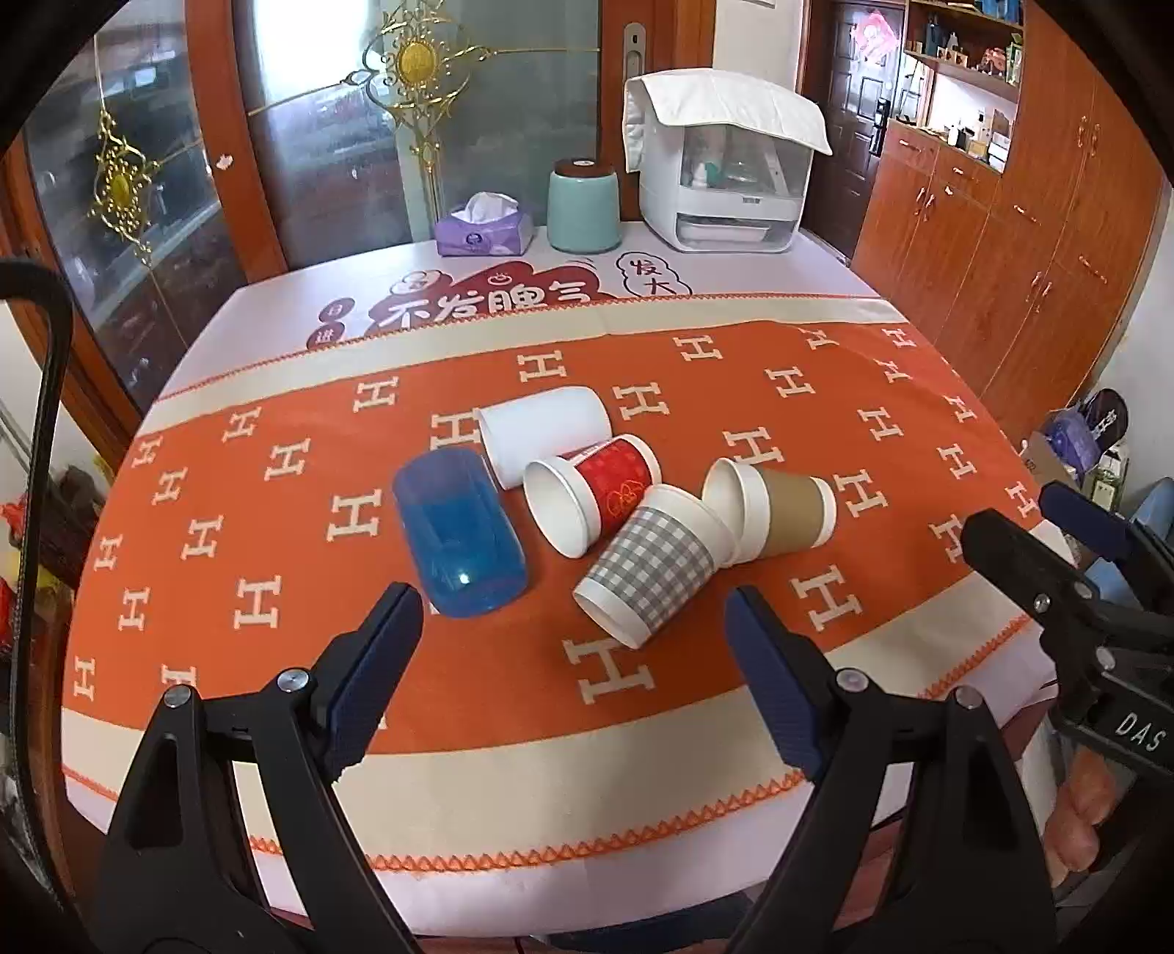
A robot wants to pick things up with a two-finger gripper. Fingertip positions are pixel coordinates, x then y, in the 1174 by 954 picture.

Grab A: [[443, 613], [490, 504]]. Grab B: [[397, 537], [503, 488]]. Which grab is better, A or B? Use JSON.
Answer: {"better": "B", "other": "finger_hits_object"}

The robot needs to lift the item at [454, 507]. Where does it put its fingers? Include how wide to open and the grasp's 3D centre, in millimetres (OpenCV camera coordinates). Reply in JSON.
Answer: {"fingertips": [[399, 558], [518, 513]], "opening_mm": 90, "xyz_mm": [-80, 51, 302]}

